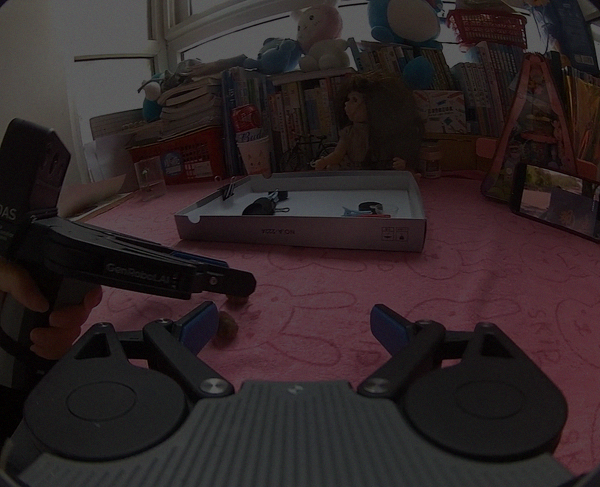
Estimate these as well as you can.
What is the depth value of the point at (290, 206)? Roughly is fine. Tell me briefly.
Looks like 419 mm.
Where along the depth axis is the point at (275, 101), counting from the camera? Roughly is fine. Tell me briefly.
639 mm from the camera.
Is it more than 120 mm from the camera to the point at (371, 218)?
yes
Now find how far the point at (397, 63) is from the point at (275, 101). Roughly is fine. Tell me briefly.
About 315 mm.
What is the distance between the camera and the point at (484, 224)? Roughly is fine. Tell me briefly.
That's 295 mm.
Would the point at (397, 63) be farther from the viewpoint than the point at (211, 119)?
no
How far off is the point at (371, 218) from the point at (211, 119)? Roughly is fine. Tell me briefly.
approx 562 mm
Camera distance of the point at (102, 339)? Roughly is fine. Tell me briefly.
71 mm or so.
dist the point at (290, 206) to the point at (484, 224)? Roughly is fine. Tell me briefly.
Somewhere around 277 mm.
